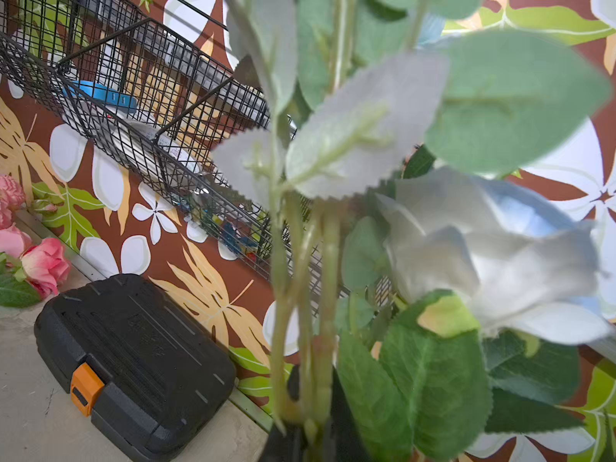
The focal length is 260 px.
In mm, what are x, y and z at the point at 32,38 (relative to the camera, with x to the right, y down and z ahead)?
(-475, -310, 452)

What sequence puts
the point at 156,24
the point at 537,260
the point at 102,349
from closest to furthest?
the point at 537,260 → the point at 102,349 → the point at 156,24

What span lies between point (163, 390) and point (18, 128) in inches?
22.26

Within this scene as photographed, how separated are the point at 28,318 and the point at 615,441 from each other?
0.769m

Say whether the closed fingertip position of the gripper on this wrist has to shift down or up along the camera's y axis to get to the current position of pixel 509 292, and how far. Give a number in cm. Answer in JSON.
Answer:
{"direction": "up", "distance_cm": 3.5}

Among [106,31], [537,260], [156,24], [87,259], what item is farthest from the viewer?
[87,259]

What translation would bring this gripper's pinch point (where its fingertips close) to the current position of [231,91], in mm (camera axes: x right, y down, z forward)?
(-101, -219, 243)

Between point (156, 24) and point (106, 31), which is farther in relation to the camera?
point (106, 31)

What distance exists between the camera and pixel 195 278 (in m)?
0.447

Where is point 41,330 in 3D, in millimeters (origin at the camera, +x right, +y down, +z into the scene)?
(-325, 113, 320)

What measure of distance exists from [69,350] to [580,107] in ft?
1.450

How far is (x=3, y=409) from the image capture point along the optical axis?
28.4 centimetres

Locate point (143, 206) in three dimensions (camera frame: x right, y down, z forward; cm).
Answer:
(-28.4, -4.0, 45.3)

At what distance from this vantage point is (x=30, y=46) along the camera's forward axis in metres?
0.457

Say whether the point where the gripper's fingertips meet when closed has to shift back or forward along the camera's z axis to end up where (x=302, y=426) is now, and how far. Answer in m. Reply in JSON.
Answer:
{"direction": "back", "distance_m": 0.025}

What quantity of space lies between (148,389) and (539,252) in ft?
1.254

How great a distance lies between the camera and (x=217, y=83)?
0.342 m

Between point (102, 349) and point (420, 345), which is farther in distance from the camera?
point (102, 349)

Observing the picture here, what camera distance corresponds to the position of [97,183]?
47.4 centimetres

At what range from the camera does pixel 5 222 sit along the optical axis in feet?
1.365

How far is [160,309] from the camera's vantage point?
40.2 cm

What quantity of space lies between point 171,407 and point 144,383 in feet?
0.139

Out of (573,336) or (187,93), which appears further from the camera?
(187,93)

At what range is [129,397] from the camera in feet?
0.954

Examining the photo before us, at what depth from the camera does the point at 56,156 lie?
0.492 m

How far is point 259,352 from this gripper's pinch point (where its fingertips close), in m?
0.376

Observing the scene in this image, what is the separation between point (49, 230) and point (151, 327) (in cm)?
35.5
